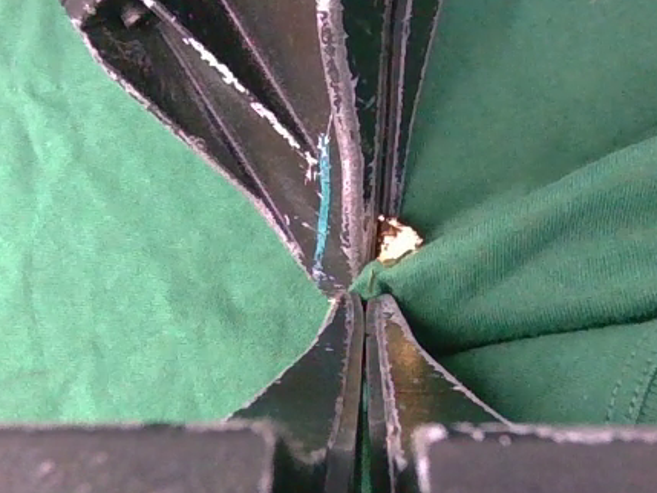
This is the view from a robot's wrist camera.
How far does the camera sit from pixel (183, 401) in inches? Format: JSON -> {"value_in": 7.3}
Let me check the distance from pixel (395, 19) to pixel (28, 184). Give it in inches. Format: JSON -> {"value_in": 6.3}
Is pixel (648, 395) farther from the camera than pixel (28, 184)? Format: JSON -> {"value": false}
Please tell me the depth of pixel (582, 371) as seen from the camera. Give it in inches. Format: JSON -> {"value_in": 5.0}
what is distance between pixel (648, 395) and pixel (582, 371)
Give it in inches. Format: JSON -> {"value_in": 0.5}
Report the depth value at pixel (469, 299). Give it in inches. Format: JSON -> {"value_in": 5.5}
